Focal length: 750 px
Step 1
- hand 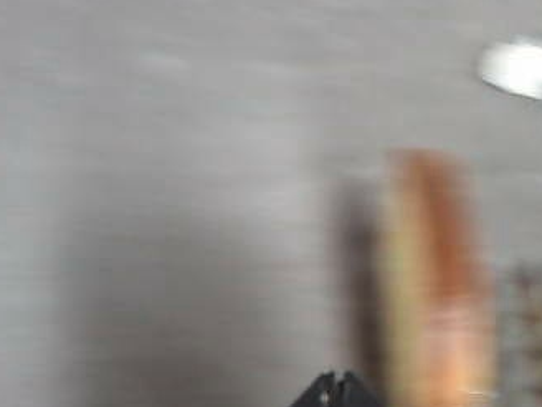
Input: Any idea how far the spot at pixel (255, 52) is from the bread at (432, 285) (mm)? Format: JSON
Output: {"value_mm": 288}
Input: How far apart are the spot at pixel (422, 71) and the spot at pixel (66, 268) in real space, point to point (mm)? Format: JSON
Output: {"value_mm": 264}
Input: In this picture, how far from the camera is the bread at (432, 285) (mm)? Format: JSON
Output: {"value_mm": 238}
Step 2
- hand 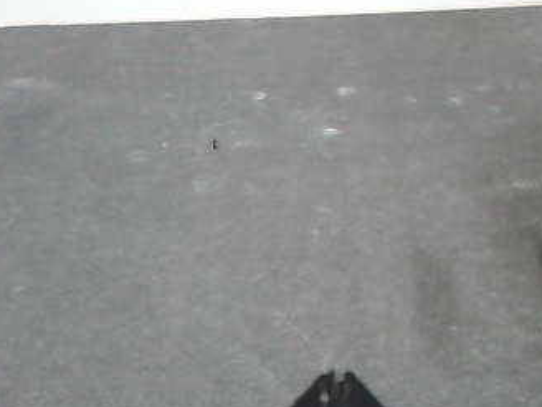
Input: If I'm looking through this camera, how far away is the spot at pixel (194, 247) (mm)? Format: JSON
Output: {"value_mm": 383}
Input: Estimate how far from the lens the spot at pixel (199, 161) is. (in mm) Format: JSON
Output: {"value_mm": 466}
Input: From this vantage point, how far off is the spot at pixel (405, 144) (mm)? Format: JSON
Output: {"value_mm": 471}
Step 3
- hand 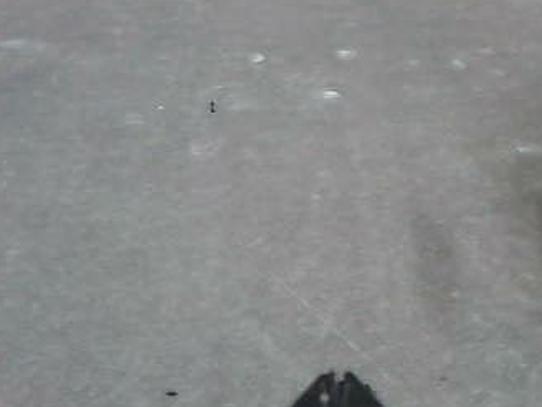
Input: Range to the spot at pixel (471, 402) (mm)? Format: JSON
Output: {"value_mm": 258}
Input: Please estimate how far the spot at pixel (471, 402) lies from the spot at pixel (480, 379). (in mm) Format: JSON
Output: {"value_mm": 12}
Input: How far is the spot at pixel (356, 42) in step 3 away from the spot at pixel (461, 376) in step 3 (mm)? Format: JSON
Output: {"value_mm": 345}
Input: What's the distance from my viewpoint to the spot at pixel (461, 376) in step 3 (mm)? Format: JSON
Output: {"value_mm": 269}
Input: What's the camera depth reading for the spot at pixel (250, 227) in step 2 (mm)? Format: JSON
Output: {"value_mm": 396}
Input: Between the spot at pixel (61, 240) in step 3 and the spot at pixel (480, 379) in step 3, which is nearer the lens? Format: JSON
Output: {"value": "spot at pixel (480, 379) in step 3"}
